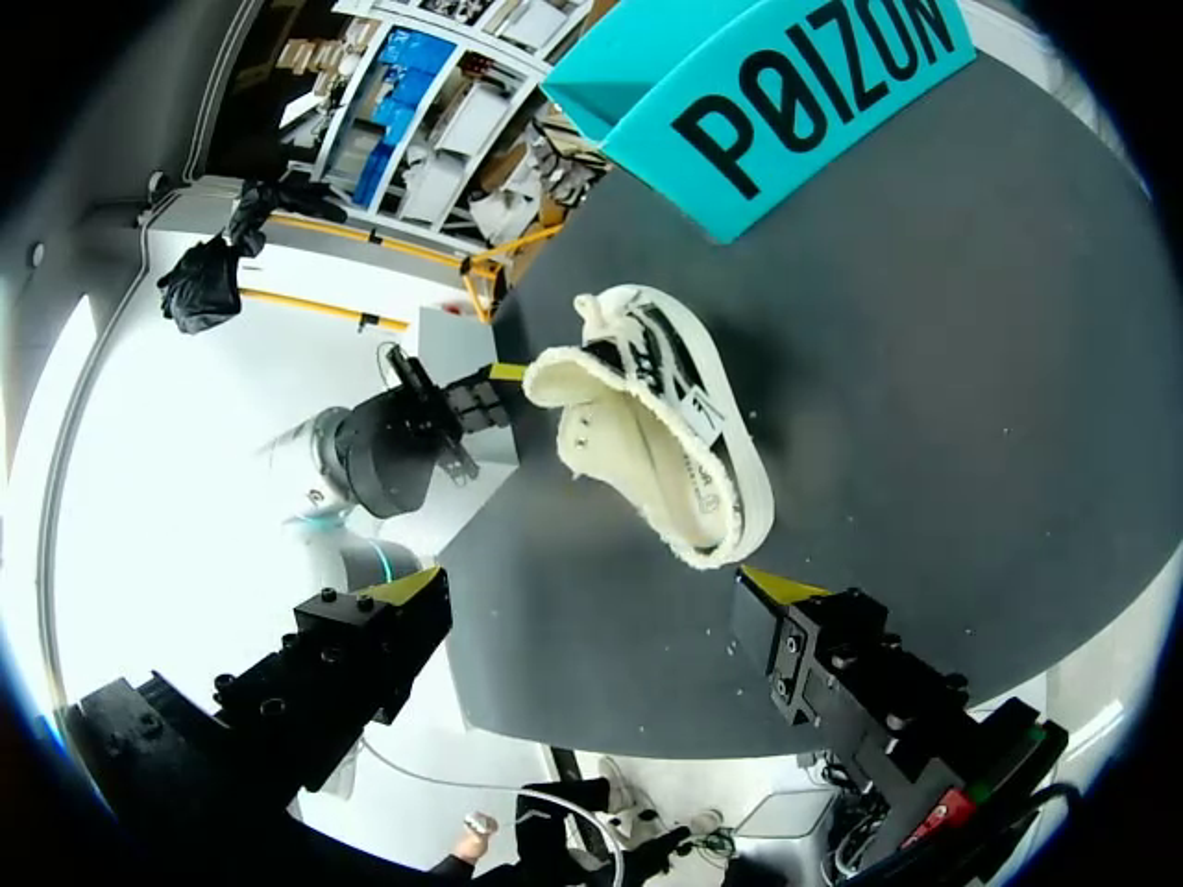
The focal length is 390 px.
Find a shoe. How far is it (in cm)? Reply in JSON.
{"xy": [657, 448], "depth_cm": 26.2}
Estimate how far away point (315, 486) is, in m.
0.280
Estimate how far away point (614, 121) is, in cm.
39.4
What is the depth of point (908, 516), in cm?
17.7
